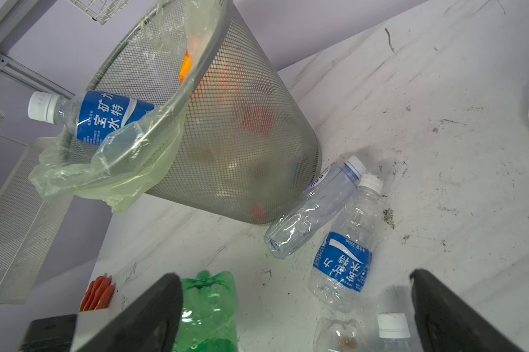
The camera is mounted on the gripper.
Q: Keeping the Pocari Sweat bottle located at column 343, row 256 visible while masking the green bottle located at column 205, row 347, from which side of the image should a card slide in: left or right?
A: Left.
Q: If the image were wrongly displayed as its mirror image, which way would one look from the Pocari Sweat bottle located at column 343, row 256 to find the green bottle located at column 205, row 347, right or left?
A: Right.
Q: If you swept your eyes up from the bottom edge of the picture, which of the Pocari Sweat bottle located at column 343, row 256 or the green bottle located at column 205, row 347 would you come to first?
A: The green bottle.
